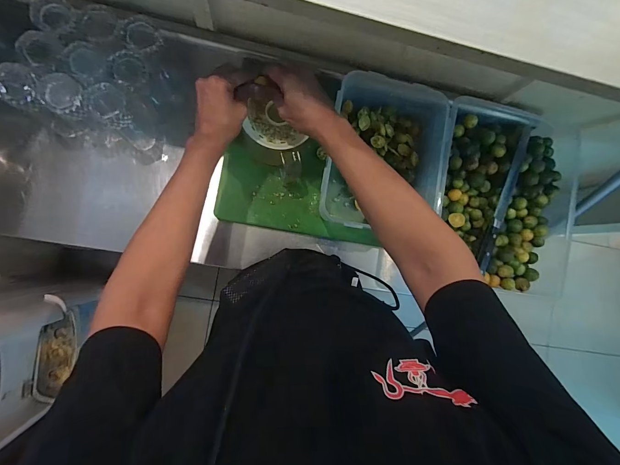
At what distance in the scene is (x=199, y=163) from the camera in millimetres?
418

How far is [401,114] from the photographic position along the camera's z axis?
2.115ft

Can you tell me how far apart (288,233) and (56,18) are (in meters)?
0.517

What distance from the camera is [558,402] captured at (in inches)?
10.06

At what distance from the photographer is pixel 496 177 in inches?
24.16

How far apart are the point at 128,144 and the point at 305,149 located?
35.0cm

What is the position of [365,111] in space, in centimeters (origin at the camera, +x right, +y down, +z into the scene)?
(11.6, -25.1, 62.7)

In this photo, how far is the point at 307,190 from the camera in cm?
62.6

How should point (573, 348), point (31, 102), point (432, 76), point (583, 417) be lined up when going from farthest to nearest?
point (573, 348)
point (432, 76)
point (31, 102)
point (583, 417)

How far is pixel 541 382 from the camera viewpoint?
10.64 inches

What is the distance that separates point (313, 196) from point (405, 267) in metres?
0.297

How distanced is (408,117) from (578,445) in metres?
0.576

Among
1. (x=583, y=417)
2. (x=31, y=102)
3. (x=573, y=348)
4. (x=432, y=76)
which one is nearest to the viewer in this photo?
(x=583, y=417)

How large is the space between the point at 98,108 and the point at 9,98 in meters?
0.127

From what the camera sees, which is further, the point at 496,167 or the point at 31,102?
the point at 496,167

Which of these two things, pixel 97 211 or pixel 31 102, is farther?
pixel 97 211

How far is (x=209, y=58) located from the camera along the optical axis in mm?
584

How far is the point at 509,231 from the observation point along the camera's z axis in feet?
2.102

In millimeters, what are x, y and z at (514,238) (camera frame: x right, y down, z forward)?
(428, 12, 631)

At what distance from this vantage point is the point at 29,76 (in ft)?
1.520

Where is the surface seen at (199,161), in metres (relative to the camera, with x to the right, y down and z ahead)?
(-0.152, -0.098, 0.418)

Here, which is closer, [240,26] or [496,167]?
[240,26]

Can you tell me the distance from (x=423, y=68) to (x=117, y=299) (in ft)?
1.993
